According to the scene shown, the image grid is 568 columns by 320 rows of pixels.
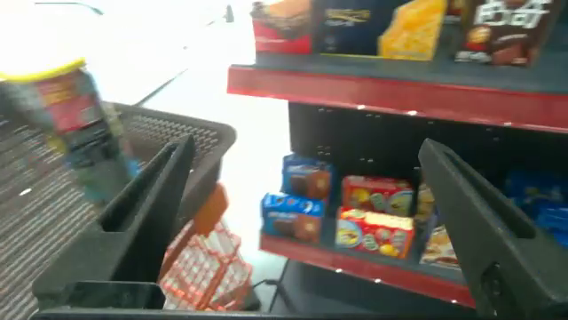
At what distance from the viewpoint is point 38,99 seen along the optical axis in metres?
0.252
